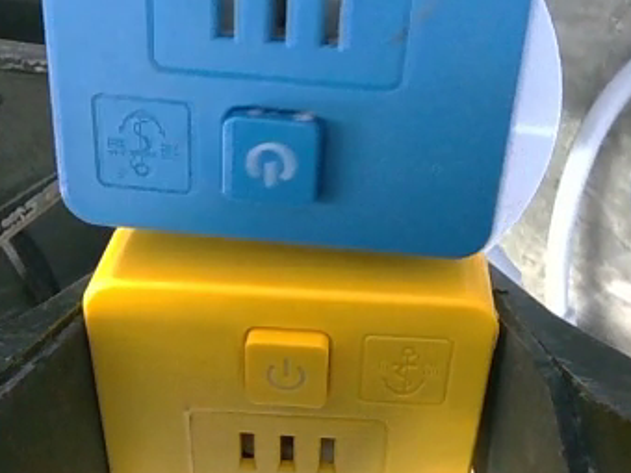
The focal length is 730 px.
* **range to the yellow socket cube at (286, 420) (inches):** 4.4
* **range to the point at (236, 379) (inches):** 4.3
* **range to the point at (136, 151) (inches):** 3.7
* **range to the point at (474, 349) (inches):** 4.0
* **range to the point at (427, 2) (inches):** 3.1
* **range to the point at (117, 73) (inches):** 3.5
